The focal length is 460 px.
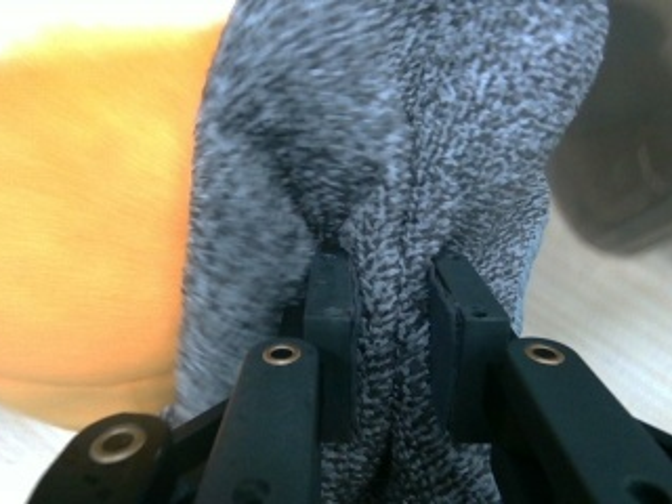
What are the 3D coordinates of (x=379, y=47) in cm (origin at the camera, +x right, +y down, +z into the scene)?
(0.8, -4.0, 8.8)

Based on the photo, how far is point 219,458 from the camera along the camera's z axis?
1.95 inches

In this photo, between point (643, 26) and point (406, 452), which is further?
point (643, 26)

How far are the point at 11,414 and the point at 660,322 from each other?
0.293m

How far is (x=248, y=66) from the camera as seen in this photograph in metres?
0.087

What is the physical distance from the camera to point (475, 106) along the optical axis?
0.088 m

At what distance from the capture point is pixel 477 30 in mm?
88

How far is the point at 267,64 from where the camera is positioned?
0.287ft

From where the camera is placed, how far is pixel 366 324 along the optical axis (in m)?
0.088

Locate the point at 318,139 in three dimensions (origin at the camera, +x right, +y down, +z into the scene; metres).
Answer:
(-0.003, -0.022, 0.088)

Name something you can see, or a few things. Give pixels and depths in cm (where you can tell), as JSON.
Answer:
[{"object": "orange plush", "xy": [38, 211]}, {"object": "grey knitted cloth", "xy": [395, 127], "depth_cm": 8.8}]

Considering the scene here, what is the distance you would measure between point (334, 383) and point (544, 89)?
0.068 meters

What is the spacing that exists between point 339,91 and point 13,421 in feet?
0.627

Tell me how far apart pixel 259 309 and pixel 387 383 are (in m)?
0.029

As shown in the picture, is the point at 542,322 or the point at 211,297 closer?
the point at 211,297

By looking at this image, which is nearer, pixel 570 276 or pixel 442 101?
pixel 442 101

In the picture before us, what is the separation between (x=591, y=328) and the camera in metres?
0.215

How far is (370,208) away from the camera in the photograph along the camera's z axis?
0.089m
